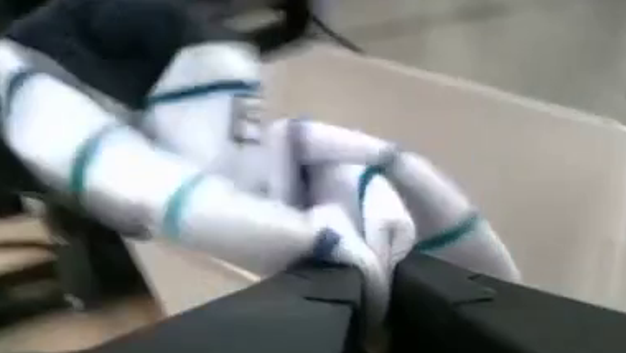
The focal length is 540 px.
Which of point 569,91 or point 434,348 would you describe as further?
point 569,91

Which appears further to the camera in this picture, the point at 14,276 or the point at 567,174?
the point at 14,276

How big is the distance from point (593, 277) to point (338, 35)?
3409mm

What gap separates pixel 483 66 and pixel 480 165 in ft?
9.764

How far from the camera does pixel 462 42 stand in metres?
3.644

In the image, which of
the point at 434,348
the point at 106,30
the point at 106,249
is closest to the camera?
the point at 434,348

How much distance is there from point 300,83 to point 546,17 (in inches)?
156.99

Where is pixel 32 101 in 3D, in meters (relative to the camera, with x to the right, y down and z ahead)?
(-0.067, -0.018, 0.127)

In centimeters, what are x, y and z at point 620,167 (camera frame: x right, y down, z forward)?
(27.2, -0.8, 47.2)

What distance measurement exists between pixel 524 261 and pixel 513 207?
66 mm

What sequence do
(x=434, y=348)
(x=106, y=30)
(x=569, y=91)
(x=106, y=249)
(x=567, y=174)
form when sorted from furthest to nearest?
1. (x=569, y=91)
2. (x=106, y=249)
3. (x=567, y=174)
4. (x=106, y=30)
5. (x=434, y=348)

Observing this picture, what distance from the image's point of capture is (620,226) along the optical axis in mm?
412

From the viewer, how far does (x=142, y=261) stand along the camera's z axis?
433mm

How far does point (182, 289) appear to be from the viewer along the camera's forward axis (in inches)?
16.51

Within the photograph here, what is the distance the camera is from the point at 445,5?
13.714 ft

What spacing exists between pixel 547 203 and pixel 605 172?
0.065 metres

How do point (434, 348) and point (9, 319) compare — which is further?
point (9, 319)

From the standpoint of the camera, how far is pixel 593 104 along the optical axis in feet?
9.649

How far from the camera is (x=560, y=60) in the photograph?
134.61 inches

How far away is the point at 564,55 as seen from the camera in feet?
11.468

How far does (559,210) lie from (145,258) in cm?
39.3

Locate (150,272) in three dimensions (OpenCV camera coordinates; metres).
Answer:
(-0.132, 0.078, 0.435)

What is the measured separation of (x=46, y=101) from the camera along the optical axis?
0.126 meters
